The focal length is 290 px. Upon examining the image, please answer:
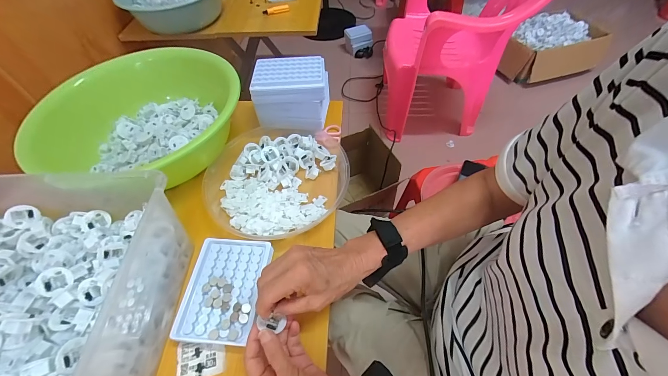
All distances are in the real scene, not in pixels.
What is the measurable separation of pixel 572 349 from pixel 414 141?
1121mm

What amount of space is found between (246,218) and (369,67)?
141.3 cm

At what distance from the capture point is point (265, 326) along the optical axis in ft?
1.063

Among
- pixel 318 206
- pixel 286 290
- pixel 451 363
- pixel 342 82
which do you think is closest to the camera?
pixel 286 290

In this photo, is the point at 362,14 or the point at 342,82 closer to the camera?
the point at 342,82

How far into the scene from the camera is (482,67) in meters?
1.061

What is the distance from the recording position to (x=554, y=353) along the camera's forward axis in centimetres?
19.7

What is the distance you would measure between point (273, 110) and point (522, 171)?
406mm

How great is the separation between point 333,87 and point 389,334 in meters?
1.418

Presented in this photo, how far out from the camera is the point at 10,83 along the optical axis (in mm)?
589

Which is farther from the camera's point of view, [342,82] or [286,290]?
[342,82]

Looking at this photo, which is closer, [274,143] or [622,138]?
[622,138]

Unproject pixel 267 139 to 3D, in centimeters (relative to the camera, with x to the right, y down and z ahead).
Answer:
(-12.5, -9.0, 53.8)

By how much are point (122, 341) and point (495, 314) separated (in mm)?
374

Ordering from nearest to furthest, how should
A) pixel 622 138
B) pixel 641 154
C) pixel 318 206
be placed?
pixel 641 154 < pixel 622 138 < pixel 318 206

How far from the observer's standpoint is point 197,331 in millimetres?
348

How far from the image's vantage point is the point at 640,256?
0.471 ft

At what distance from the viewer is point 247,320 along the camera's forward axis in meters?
0.348

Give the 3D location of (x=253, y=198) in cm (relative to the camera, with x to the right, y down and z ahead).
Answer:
(-13.2, 1.7, 47.2)

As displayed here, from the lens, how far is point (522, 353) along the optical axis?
8.91 inches

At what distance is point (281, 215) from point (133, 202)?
0.228 metres

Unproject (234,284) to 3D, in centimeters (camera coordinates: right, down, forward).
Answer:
(-13.1, 12.6, 37.8)

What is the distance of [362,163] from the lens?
1092 millimetres
